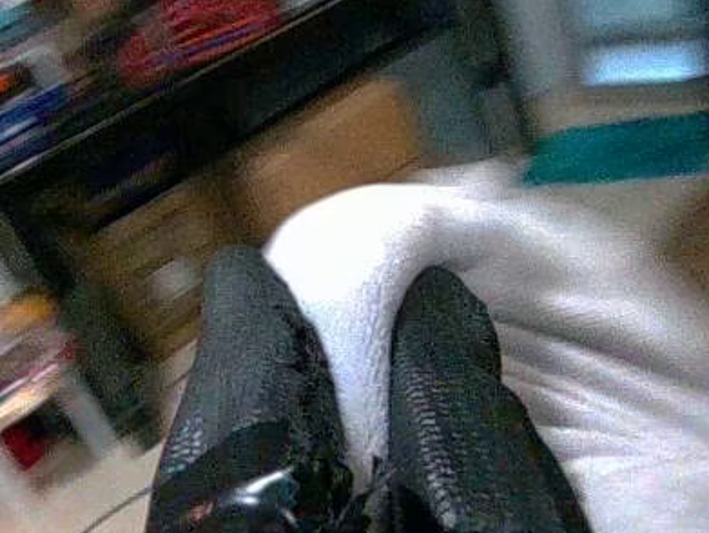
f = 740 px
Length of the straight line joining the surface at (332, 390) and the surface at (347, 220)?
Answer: Roughly 27 mm.
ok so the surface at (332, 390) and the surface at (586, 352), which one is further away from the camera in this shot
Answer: The surface at (586, 352) is further away.
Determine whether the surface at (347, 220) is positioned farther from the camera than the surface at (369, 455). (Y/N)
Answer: Y.
